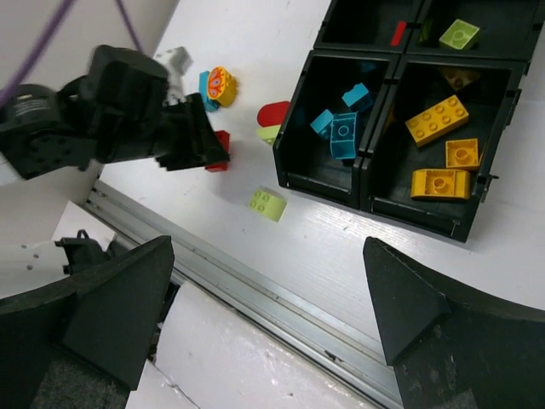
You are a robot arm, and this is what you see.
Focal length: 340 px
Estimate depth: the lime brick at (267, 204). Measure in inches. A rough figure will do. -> 19
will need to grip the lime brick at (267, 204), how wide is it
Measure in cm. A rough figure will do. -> 3
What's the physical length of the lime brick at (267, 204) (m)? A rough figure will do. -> 0.05
